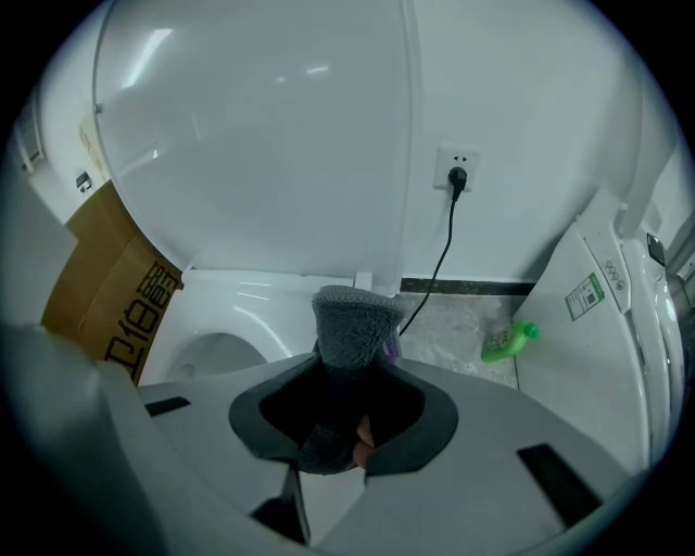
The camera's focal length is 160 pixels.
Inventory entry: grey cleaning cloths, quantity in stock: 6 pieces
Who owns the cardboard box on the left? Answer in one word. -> Unknown
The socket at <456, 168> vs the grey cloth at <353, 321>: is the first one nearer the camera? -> No
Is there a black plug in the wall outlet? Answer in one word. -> Yes
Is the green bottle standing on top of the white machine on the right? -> No, it's on the floor.
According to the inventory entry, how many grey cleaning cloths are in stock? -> The entry lists 6 pieces in stock.
